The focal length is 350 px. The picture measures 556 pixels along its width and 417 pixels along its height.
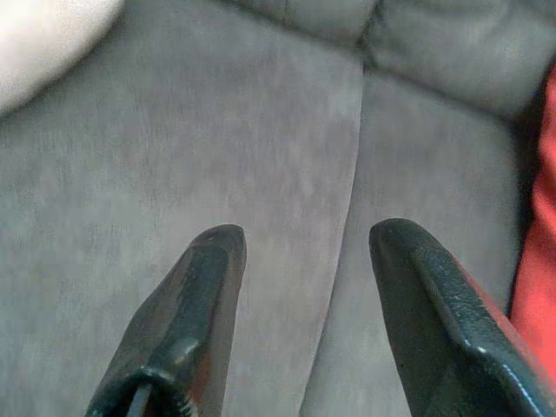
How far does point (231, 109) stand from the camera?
34.7cm

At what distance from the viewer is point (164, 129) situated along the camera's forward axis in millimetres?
311

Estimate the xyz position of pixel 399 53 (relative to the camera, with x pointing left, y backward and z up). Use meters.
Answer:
(-0.163, -0.473, 0.200)

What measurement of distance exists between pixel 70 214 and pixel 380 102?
369 millimetres

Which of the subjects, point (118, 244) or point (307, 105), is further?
point (307, 105)

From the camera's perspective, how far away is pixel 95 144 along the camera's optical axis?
287 mm

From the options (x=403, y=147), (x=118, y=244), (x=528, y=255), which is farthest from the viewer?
(x=403, y=147)

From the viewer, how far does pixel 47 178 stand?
0.265 meters

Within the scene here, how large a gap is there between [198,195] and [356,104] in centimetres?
24.4

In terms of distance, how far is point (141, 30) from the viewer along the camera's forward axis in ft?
1.174

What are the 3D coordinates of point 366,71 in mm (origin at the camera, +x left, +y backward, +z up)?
(-121, -484, 179)

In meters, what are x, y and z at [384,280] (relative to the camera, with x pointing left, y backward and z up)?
(-0.028, -0.091, -0.020)

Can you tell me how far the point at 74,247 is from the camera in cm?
25.5

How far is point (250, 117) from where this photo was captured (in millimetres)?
350

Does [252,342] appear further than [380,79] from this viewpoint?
No

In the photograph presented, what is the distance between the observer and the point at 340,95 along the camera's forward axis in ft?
1.404

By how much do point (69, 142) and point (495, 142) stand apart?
18.89 inches

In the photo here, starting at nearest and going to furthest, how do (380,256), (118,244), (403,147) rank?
1. (380,256)
2. (118,244)
3. (403,147)

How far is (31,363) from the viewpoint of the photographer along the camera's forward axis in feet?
0.768

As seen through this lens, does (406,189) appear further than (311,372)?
Yes

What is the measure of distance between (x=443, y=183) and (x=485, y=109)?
6.80 inches

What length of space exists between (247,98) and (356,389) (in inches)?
11.41

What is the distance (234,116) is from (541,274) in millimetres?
322
